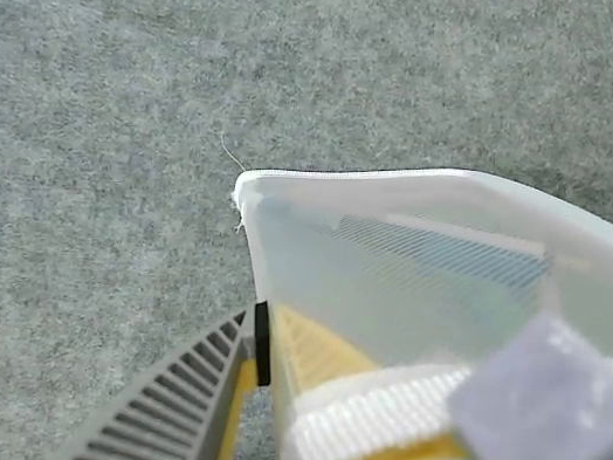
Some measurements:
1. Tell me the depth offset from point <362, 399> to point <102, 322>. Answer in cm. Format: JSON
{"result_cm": 18.0}
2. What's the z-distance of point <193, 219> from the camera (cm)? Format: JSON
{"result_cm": 27.4}
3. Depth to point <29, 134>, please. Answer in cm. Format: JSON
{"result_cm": 26.6}
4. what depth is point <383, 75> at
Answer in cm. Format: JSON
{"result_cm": 29.0}
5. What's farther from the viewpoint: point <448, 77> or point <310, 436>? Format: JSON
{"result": "point <448, 77>"}
